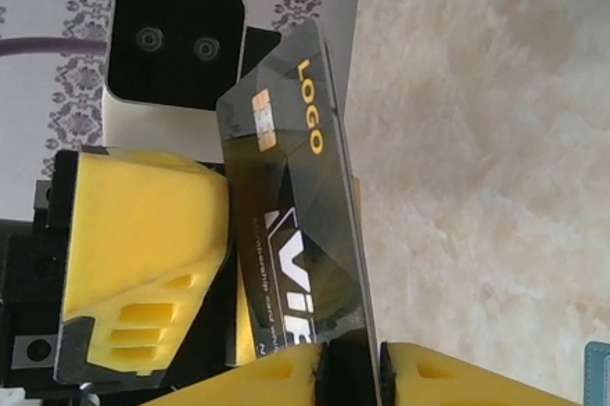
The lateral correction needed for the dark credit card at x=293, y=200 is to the left.
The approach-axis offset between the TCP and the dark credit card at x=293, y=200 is 1.8 centimeters.
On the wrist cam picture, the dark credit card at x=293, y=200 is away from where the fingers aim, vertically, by 2.3 centimeters up.
